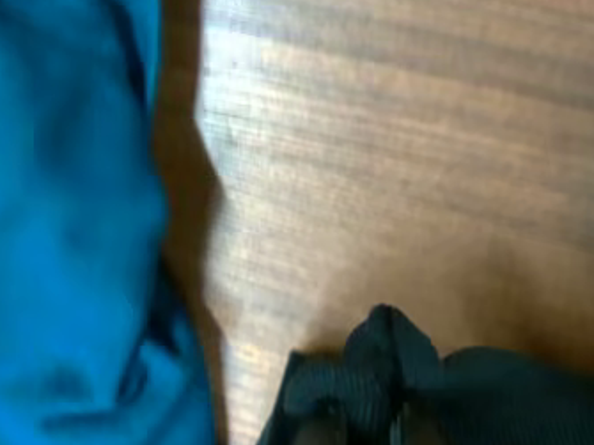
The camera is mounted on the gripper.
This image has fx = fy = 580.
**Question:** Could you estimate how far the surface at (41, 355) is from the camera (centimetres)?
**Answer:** I'd estimate 17.9 cm.

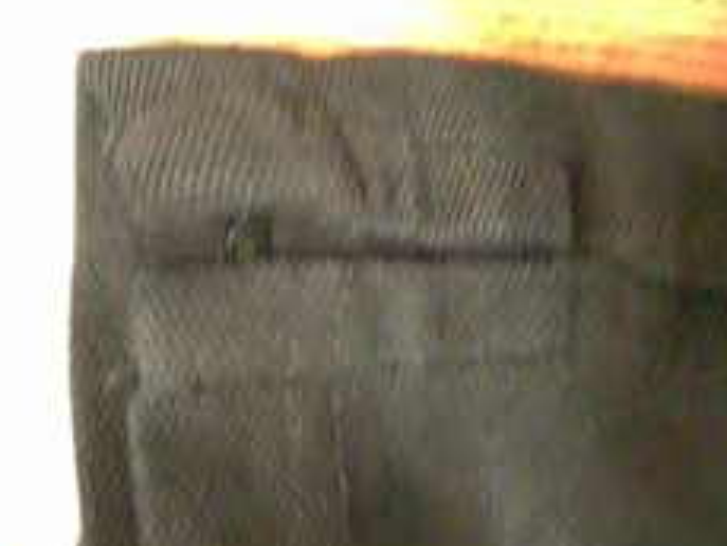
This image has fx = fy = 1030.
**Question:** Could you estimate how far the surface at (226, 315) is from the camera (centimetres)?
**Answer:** I'd estimate 9.3 cm.

